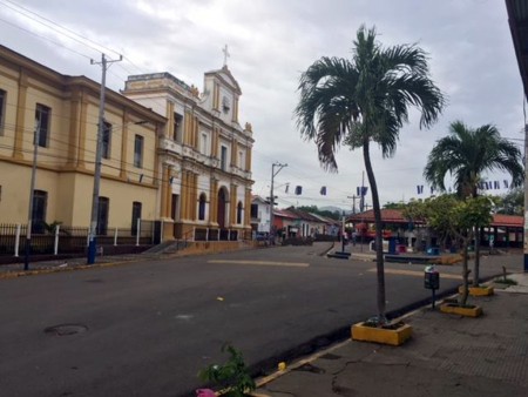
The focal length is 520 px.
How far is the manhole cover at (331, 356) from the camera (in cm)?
764.1
